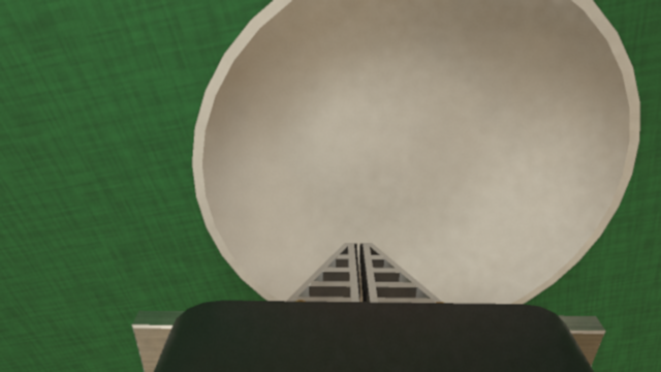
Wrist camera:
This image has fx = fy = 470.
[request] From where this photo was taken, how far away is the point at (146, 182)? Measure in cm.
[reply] 18.5 centimetres.
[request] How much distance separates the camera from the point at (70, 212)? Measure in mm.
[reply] 191 millimetres.
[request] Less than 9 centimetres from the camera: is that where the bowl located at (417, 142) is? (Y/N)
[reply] N.
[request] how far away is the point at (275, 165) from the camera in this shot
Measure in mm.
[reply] 172 millimetres.
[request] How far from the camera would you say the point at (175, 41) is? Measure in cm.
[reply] 15.8 centimetres.
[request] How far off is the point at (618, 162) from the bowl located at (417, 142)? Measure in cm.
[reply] 6.5 centimetres.
